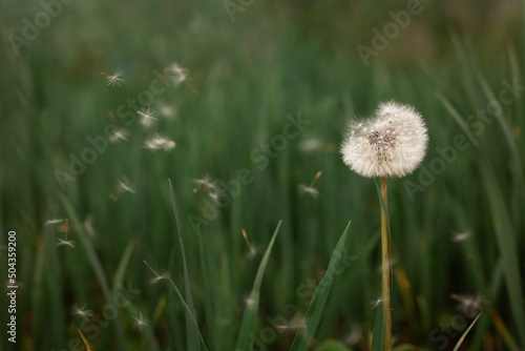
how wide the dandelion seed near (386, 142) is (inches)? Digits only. 1.7
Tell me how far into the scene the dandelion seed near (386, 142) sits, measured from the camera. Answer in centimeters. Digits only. 40.1
